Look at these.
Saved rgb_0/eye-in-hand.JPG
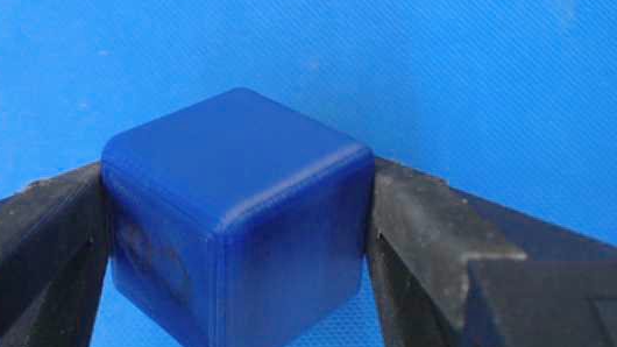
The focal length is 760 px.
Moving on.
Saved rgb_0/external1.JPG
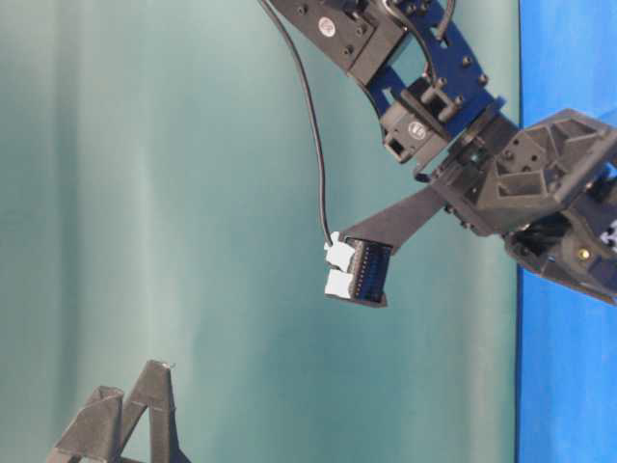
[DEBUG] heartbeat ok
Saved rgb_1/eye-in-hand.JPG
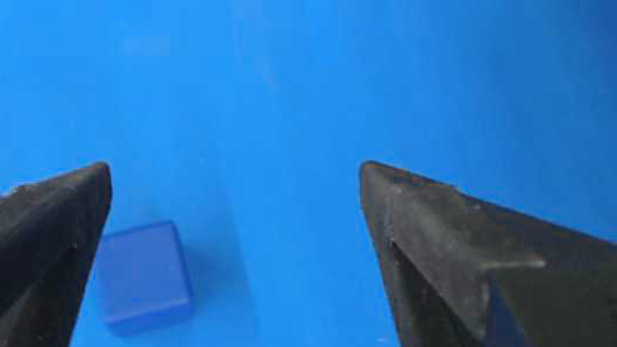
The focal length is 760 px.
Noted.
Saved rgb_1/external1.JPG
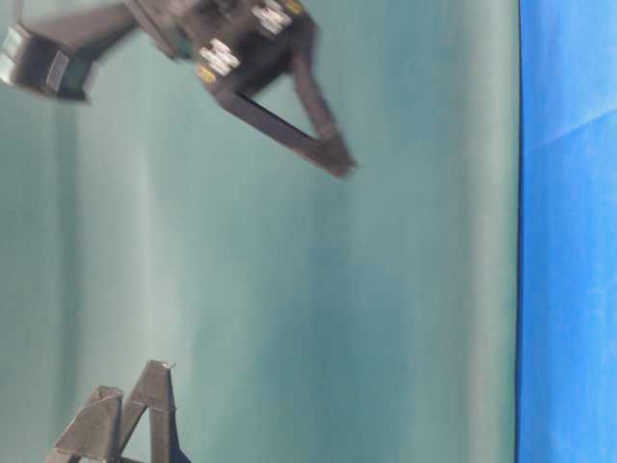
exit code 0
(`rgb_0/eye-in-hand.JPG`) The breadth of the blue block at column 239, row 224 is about 0.056 meters.
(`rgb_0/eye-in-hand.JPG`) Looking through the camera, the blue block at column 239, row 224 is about 0.124 meters away.
